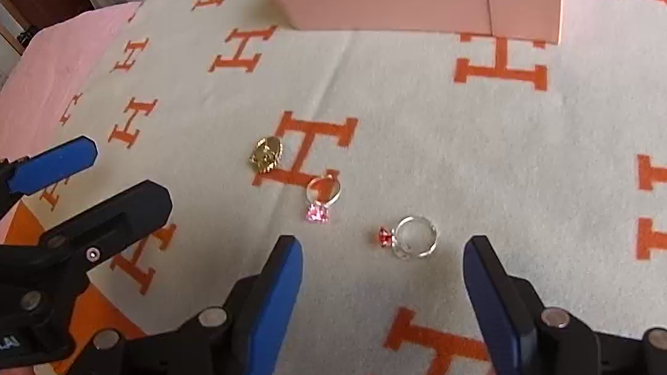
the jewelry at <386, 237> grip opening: 23 millimeters.
